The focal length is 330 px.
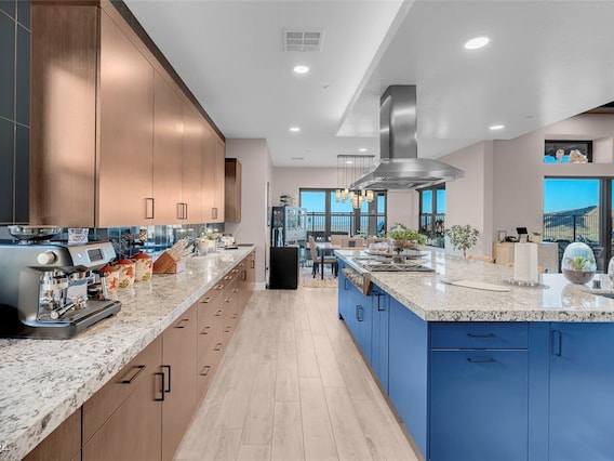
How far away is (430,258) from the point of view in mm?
3769

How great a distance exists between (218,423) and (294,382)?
741 mm

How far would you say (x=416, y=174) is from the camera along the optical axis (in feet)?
10.2

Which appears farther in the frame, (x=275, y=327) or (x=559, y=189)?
(x=559, y=189)

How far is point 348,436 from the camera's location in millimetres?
2063

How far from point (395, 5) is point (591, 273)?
215cm

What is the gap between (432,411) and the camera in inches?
63.6

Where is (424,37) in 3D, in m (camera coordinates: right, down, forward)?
(0.85, -1.40, 2.46)

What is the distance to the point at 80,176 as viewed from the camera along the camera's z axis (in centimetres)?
156

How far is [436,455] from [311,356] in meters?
1.75

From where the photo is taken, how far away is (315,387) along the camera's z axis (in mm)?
2649

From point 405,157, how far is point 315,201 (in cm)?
632

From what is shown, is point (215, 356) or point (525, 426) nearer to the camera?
point (525, 426)

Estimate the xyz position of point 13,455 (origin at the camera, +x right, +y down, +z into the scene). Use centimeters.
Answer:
(-57, 44, 63)

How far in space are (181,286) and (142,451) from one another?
1.00 meters

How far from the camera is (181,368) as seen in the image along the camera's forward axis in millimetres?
1776

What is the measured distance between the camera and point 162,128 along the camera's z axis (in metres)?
2.46

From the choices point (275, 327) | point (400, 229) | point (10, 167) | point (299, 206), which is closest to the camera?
point (10, 167)

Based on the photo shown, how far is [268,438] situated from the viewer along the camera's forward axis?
2.02m

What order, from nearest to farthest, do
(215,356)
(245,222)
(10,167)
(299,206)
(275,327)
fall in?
1. (10,167)
2. (215,356)
3. (275,327)
4. (245,222)
5. (299,206)

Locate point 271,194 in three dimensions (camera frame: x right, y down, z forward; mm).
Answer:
(-926, -944, 8673)

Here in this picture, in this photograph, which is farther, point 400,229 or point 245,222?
point 245,222

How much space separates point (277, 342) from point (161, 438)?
2.12 metres
